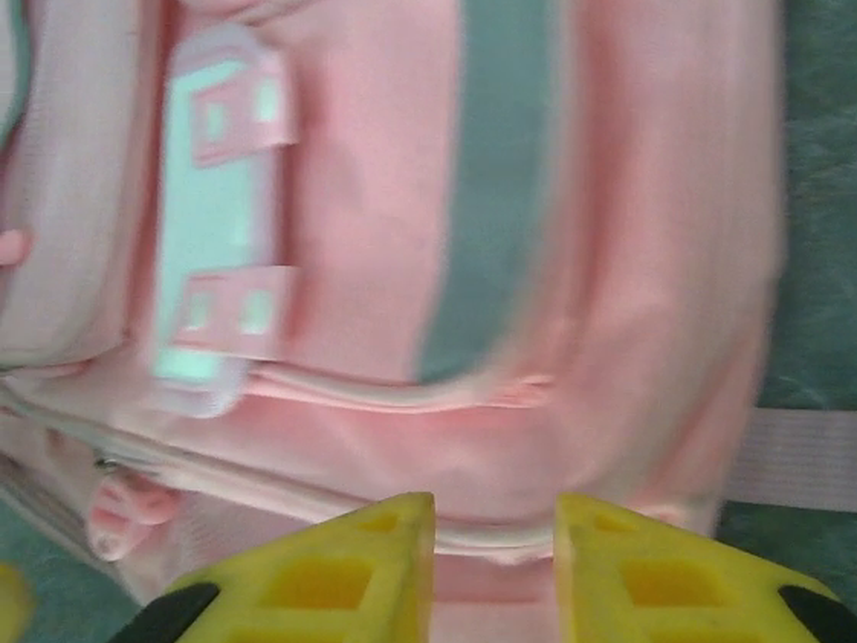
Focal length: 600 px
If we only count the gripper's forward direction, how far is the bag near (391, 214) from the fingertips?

7.6 cm

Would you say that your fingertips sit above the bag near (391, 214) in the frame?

no

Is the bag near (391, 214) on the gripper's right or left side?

left

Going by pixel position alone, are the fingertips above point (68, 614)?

yes

